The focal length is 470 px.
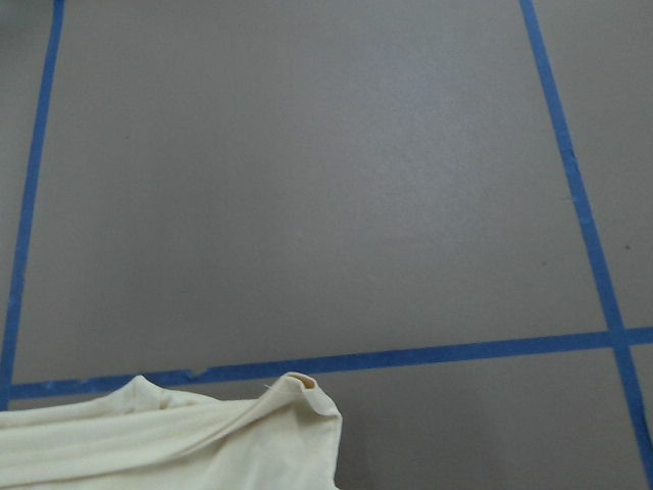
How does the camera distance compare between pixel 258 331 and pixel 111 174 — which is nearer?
pixel 258 331

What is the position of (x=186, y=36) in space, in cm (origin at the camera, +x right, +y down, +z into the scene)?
(-12.0, -17.5, 39.9)

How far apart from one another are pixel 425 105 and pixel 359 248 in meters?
0.124

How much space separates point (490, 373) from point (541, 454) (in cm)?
5.2

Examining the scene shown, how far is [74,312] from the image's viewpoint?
1.064ft

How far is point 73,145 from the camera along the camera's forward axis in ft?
1.218

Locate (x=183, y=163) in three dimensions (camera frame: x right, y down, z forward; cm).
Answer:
(-10.9, -6.0, 35.7)

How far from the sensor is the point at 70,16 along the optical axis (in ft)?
1.371

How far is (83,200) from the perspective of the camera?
1.160 ft

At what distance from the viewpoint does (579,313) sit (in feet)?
0.973

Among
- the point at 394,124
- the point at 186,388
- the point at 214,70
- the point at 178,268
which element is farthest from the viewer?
the point at 214,70

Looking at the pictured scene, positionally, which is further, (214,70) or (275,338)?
(214,70)

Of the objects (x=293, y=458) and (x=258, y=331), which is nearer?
(x=293, y=458)

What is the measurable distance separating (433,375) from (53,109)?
359 mm

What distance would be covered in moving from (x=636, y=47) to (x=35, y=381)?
19.46 inches

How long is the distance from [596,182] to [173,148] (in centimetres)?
30.7

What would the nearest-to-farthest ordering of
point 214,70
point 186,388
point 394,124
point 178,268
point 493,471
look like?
1. point 493,471
2. point 186,388
3. point 178,268
4. point 394,124
5. point 214,70

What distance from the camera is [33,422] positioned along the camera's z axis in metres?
0.289

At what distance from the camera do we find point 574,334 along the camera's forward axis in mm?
293

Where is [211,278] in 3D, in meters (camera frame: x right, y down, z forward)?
(-0.080, 0.024, 0.325)

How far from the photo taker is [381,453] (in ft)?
0.918

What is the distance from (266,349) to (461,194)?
170 millimetres

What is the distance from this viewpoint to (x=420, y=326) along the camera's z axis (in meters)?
0.302
